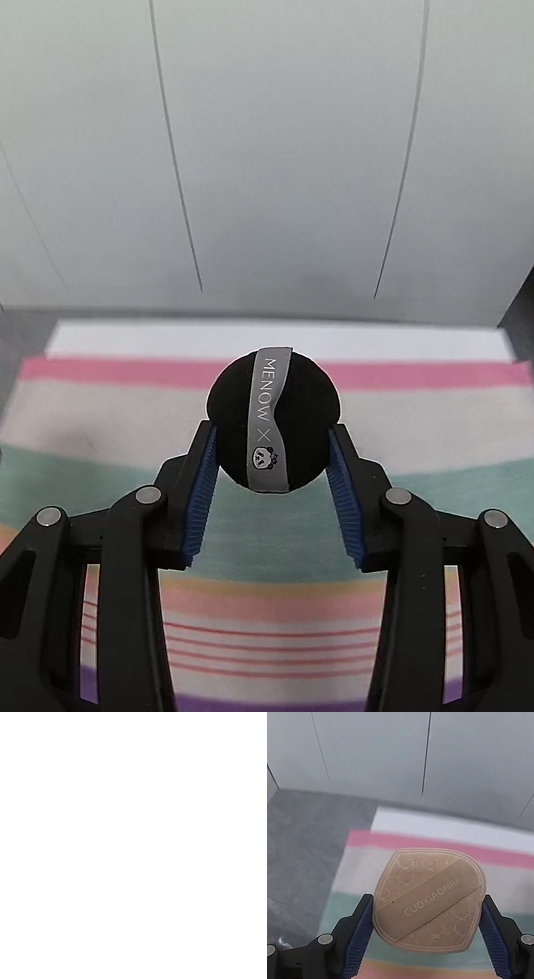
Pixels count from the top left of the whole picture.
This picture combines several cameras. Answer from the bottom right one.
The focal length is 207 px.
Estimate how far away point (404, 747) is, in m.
0.710
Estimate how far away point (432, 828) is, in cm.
35.8
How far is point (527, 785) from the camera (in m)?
0.737
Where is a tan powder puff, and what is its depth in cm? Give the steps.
Position in the image: (429, 898)
Edges: (373, 896), (482, 904)
Size in the image = √((482 - 373)² + (904 - 896)²) = 109 px
Real size ≈ 6.0 cm
Depth = focal length · real size / size in the image = 207 · 6.0 / 109 = 11.4 cm
